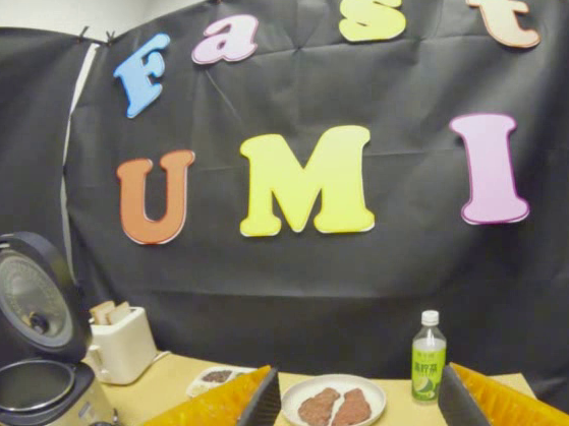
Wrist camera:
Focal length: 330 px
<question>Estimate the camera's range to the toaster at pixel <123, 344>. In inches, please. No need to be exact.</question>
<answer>About 25 inches from the camera.</answer>
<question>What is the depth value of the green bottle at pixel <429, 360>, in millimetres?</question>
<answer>Roughly 465 millimetres.</answer>
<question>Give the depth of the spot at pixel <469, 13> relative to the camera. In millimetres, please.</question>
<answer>About 665 millimetres from the camera.</answer>
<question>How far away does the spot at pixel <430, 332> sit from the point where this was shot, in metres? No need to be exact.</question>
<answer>Depth: 0.47 metres.</answer>
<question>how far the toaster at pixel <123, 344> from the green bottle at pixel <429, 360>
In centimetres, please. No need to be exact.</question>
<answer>Somewhere around 65 centimetres.</answer>
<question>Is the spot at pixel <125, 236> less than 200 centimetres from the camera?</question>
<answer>yes</answer>
